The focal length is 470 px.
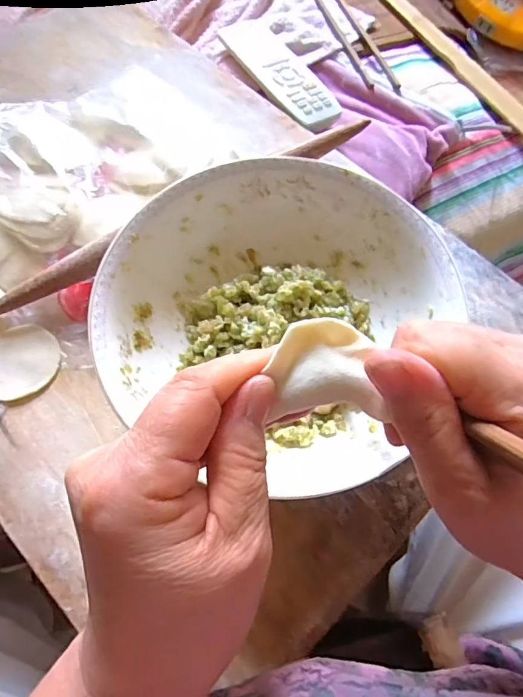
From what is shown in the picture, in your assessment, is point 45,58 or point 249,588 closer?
point 249,588

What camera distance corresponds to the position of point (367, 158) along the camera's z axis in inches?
18.19

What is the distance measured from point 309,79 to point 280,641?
1.539 feet

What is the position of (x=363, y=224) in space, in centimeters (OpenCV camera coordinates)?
(7.2, -8.8, 33.3)

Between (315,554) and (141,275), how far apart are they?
20.8 centimetres

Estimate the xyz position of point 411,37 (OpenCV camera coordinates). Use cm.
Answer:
(17.7, -36.7, 55.6)

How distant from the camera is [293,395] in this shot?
169 millimetres

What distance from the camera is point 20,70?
0.460 meters

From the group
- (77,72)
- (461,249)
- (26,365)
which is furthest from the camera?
(77,72)

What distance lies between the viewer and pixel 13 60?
466 mm

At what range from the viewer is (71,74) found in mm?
456

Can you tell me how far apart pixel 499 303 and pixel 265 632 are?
286 millimetres

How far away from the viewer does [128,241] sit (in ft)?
0.977

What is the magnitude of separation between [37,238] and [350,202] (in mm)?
234

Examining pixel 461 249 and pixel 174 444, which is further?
pixel 461 249

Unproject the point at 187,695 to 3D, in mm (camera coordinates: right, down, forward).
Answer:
(-24, 112, 152)

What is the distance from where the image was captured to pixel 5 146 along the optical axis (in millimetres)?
375

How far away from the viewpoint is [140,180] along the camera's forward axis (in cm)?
38.1

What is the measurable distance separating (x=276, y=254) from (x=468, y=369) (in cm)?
22.8

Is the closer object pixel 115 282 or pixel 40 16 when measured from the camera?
pixel 115 282

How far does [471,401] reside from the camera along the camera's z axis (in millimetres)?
154

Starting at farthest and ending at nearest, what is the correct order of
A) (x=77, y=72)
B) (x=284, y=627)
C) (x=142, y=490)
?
(x=77, y=72) → (x=284, y=627) → (x=142, y=490)

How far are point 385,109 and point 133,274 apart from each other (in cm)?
35.7
